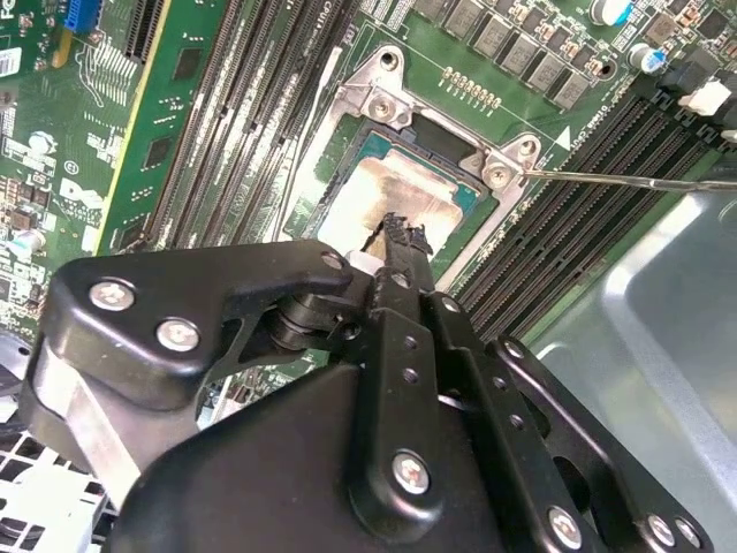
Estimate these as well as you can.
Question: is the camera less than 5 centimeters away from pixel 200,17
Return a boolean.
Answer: False

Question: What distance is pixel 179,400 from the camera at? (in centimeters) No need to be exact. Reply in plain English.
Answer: In camera coordinates, pixel 179,400 has a depth of 7 centimeters.

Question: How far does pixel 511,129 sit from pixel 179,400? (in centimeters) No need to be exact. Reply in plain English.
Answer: Going straight from pixel 179,400 to pixel 511,129 covers 14 centimeters.

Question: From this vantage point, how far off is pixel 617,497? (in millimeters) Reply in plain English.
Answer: Measured from the camera, pixel 617,497 is 87 millimeters away.

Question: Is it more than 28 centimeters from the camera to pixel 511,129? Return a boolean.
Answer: False

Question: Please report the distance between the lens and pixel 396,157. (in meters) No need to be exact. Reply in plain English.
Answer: Along the camera's viewing axis, pixel 396,157 is 0.15 meters out.

